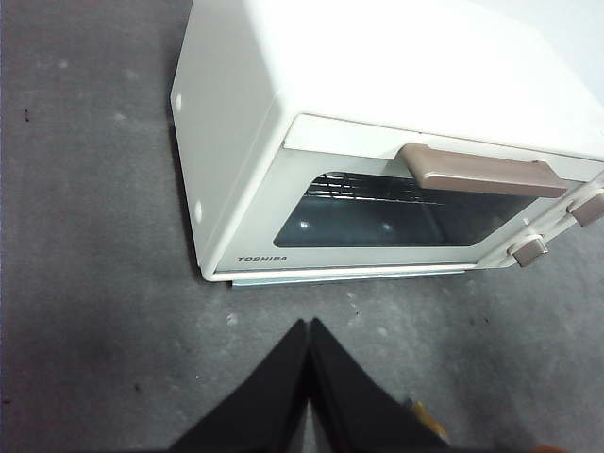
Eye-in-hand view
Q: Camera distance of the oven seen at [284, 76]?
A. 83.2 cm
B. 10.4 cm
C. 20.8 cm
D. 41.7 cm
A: C.
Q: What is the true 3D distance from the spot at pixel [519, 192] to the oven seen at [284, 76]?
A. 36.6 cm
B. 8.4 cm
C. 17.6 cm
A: C.
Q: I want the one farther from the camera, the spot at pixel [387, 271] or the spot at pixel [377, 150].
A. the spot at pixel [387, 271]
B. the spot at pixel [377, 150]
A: A.
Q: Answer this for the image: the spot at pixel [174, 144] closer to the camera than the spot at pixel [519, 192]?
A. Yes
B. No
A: B.
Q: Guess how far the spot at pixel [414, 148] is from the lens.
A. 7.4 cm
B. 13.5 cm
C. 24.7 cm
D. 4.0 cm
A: C.
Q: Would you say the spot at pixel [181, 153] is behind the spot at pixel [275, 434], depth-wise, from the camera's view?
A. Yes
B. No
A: A.
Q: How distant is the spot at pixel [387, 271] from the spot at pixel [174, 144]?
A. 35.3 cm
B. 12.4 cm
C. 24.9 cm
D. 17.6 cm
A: C.
